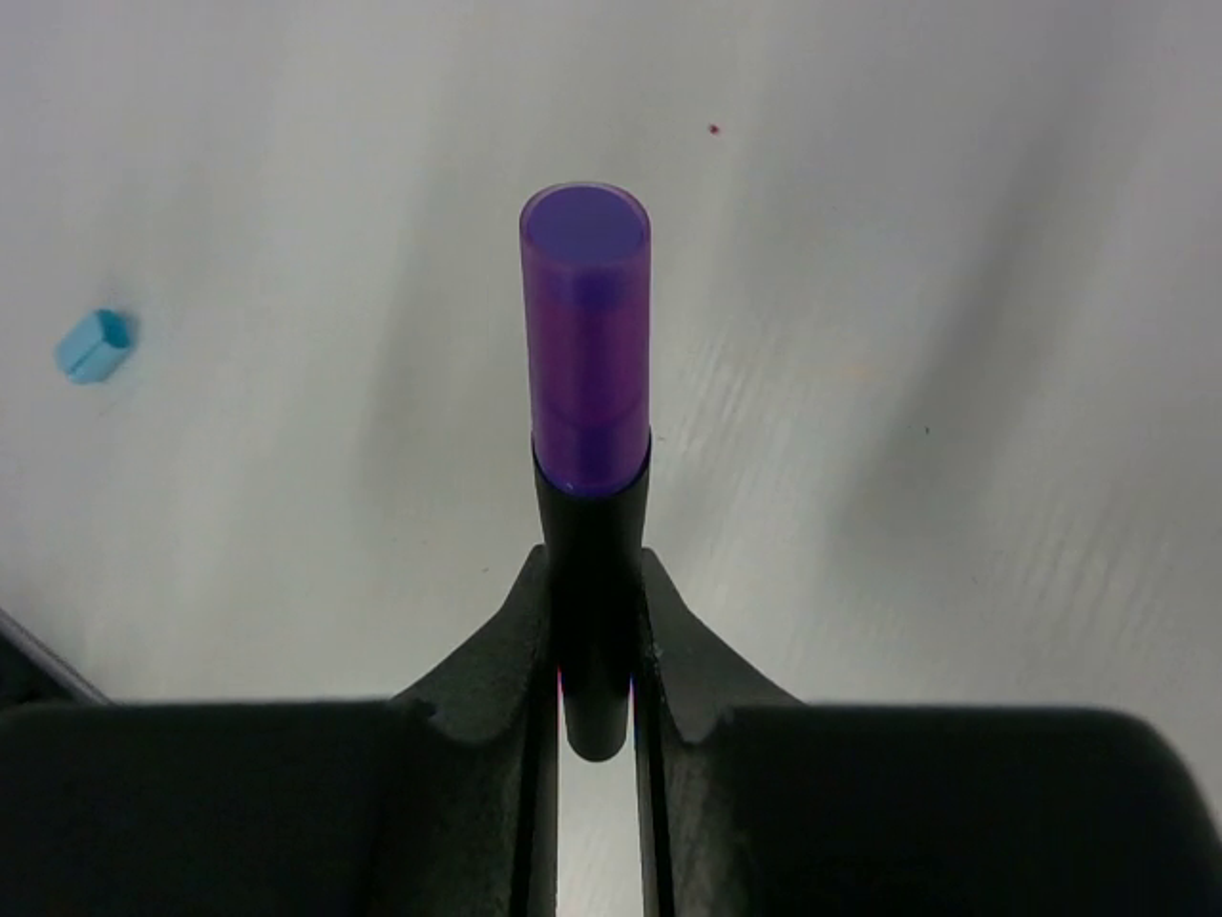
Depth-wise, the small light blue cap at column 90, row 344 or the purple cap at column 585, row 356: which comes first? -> The purple cap.
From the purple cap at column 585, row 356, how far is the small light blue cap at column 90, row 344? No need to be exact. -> Approx. 370 mm.
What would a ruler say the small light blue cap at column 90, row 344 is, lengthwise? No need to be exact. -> Approx. 43 mm.
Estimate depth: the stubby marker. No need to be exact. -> Approx. 106 mm.
